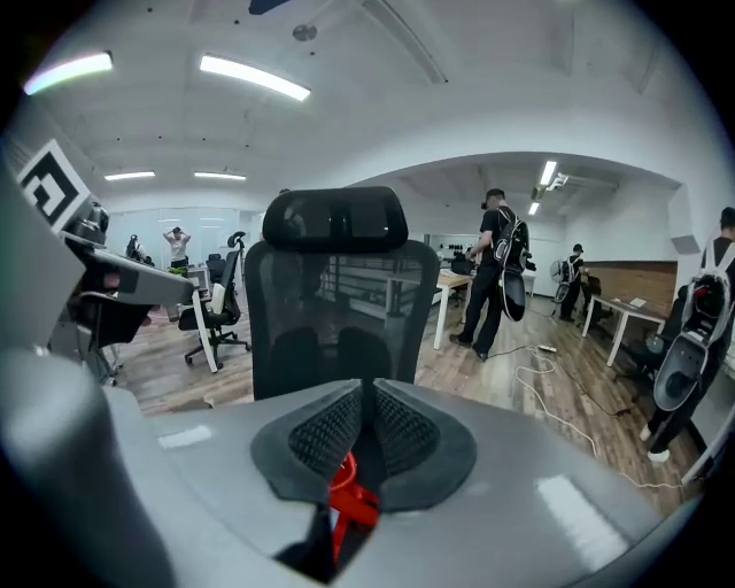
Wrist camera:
The distance from the camera to the point at x=236, y=338 is one hundred seventy-three centimetres.
The distance from the camera to the point at x=497, y=356 is one hundred sixty centimetres.
The distance from the camera to the point at x=376, y=159 is two hundred nineteen centimetres.
The distance from the camera to the point at x=515, y=337 is two hundred four centimetres.
The distance from the camera to the point at x=487, y=263 is one hundred fifty centimetres.
